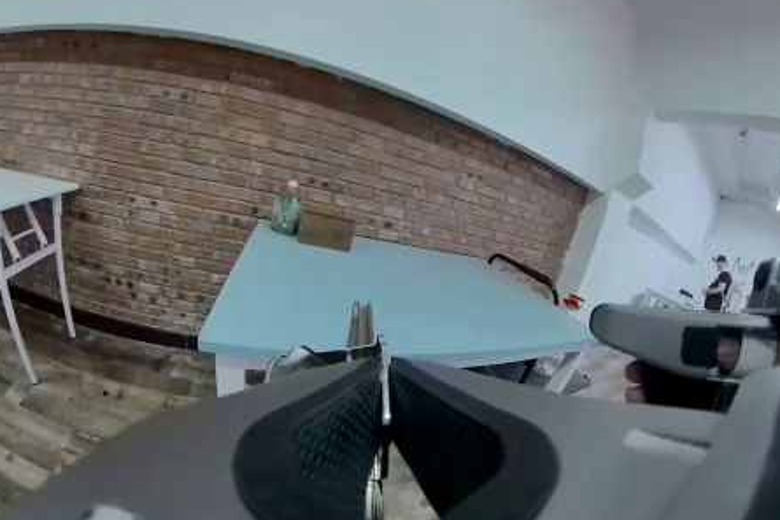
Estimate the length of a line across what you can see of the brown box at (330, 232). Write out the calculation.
True size ≈ 18.5 cm
Edges: (300, 224), (350, 238)
Size in pixels = sqrt((350 - 300)^2 + (238 - 224)^2) = 52 px
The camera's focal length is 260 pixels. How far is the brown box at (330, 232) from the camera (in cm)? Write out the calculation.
Depth = focal length * true size / size in pixels = 260 * 18.5 / 52 = 92.5 cm
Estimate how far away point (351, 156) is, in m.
1.12
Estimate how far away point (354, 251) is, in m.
0.99
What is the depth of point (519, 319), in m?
0.76
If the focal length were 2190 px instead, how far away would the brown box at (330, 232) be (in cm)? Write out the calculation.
Depth = focal length * true size / size in pixels = 2190 * 18.5 / 52 = 779.1 cm
